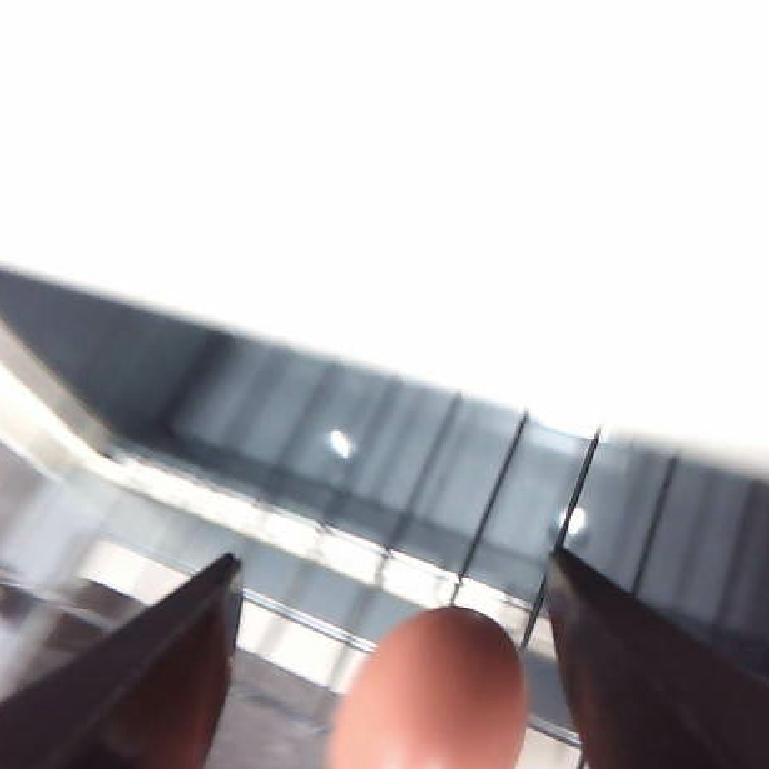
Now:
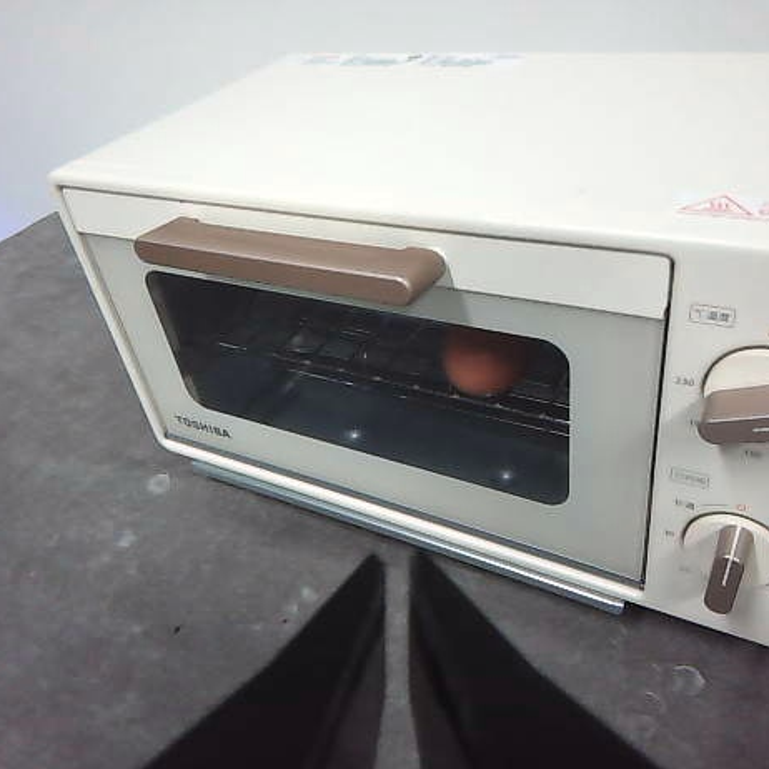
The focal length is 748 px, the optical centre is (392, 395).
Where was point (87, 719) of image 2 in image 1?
out of view
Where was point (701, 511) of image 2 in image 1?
out of view
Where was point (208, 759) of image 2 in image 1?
on the gripper
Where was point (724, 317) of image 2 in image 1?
out of view
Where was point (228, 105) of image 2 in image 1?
out of view
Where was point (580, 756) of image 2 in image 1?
on the gripper
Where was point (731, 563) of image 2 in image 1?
out of view
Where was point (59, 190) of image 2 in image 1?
out of view
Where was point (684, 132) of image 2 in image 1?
out of view
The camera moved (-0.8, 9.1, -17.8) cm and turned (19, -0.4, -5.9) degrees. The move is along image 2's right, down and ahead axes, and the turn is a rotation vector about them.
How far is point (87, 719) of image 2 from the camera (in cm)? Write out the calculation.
In image 1: out of view, so can't triangulate
Depth by eye ≈ 35.4 cm
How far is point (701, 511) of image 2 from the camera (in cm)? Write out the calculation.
In image 1: out of view, so can't triangulate
Depth by eye ≈ 28.6 cm
